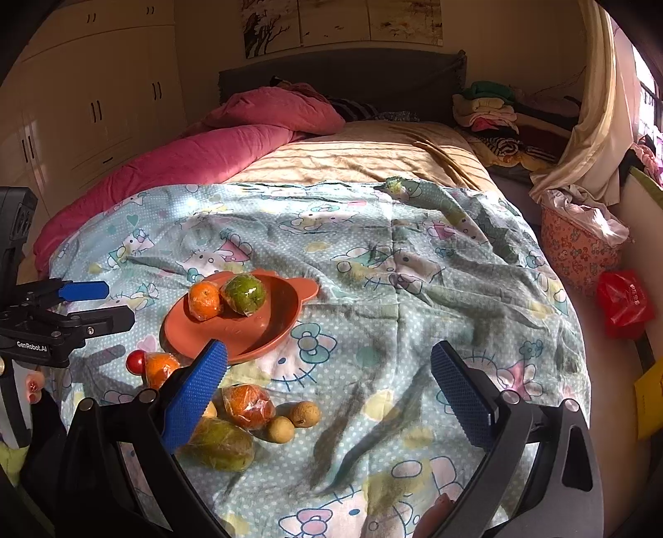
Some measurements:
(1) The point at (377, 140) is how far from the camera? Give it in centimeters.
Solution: Approximately 90 centimeters.
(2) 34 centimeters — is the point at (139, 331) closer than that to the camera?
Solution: yes
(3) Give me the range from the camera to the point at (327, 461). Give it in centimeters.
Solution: I'd estimate 15 centimeters.
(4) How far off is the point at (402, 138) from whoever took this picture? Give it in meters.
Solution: Somewhere near 0.93 meters.
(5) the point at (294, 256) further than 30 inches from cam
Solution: no
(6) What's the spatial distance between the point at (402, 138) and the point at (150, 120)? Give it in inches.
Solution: 98 inches
